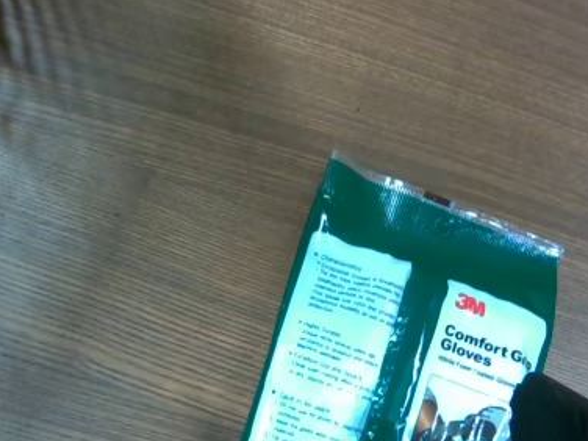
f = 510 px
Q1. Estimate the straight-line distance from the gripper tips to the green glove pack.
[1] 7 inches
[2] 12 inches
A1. 1

